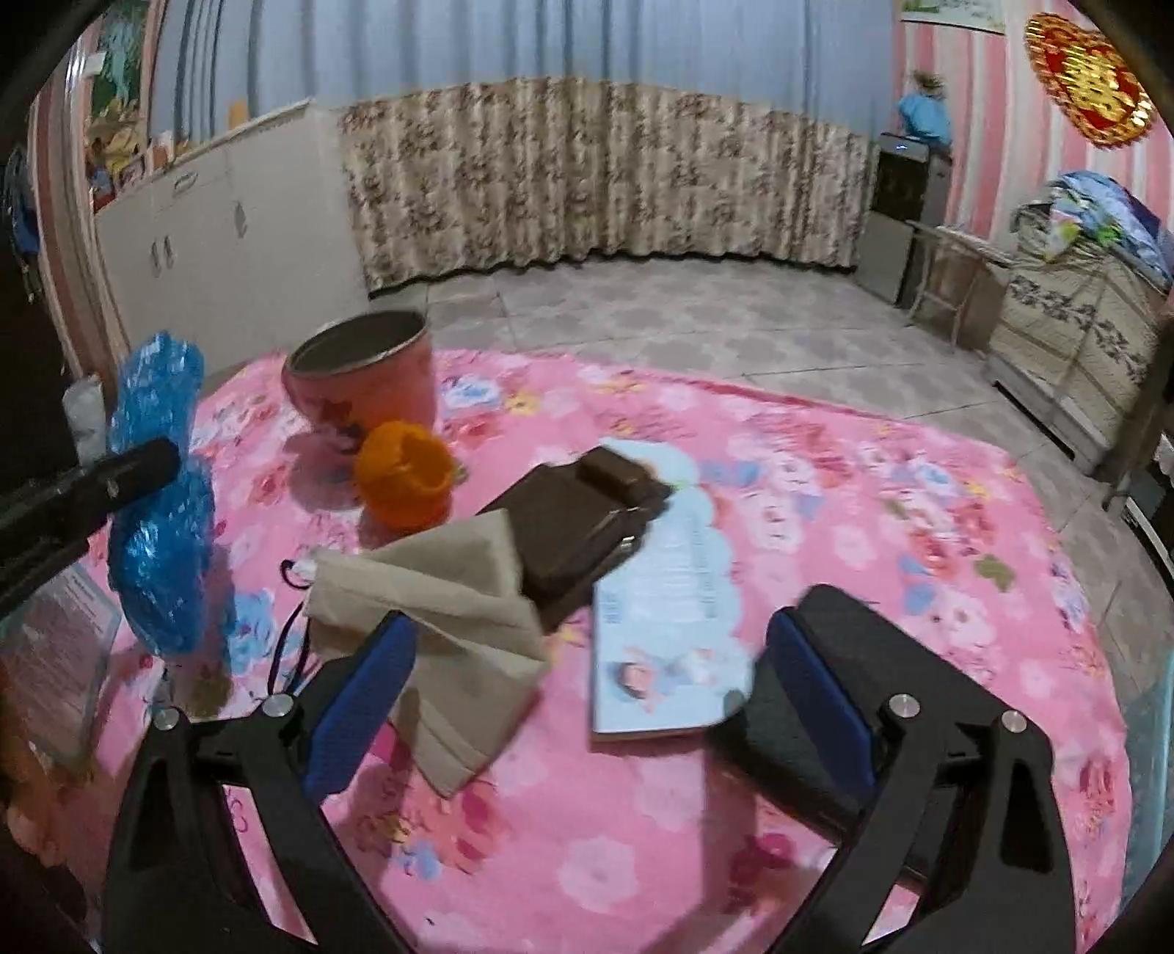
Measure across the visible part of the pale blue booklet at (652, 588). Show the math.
True size ≈ 5.4 cm
Edge pixels: (594, 588), (737, 588)
Apparent size = 737 - 594 = 143 px
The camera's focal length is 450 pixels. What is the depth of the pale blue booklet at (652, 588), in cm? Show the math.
Depth = focal length × true size / apparent size = 450 × 5.4 / 143 = 17.0 cm
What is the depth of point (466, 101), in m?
1.361
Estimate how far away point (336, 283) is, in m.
1.266
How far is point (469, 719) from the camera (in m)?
0.123
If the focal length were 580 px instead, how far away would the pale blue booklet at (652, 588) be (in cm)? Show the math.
Depth = focal length × true size / apparent size = 580 × 5.4 / 143 = 21.9 cm
